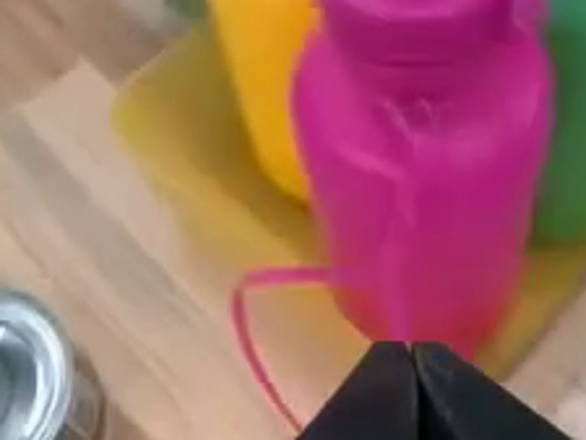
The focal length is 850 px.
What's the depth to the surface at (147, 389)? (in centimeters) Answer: 33.9
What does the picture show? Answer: A blurry close-up of a magenta bottle-like object with yellow and green objects behind it on a light wooden-looking surface, with dark gripper tips at the bottom.
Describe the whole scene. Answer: A bright magenta bottle-like object stands in front of a yellow-orange one and a green one, on or in something flat and yellow. They are on a light wooden-looking surface, with a thin pink cord or loop beside the magenta object and a round metallic-rimmed object at the left edge. Dark gripper tips show at the bottom.
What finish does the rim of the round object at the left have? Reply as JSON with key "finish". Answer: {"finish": "shiny metallic"}
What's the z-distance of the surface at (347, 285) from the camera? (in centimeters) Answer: 26.3
